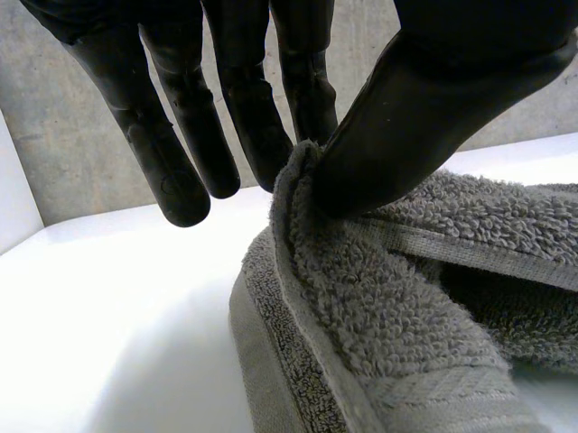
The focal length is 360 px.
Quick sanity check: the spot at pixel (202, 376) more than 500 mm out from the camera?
No
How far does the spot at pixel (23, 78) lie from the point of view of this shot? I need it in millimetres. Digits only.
519
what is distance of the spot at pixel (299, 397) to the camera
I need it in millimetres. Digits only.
149
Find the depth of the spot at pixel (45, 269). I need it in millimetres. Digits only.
392
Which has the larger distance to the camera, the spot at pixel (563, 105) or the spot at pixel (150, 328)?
spot at pixel (563, 105)
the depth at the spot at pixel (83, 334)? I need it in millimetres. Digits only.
263
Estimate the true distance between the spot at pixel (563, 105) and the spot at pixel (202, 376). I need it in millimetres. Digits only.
831
